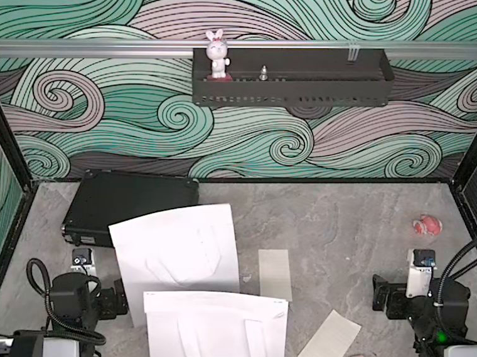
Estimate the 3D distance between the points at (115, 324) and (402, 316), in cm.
57.6
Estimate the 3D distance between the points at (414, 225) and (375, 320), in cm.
29.0
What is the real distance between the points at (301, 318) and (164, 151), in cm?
55.8
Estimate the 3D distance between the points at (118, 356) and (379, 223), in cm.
69.8
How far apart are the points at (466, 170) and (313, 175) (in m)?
0.405
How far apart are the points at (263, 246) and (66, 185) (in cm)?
56.0
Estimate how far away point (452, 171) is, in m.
1.259
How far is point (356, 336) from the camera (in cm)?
94.4
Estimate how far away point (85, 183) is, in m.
1.153
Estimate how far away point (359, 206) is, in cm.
118.7
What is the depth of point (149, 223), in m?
0.833
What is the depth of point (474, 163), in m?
1.197
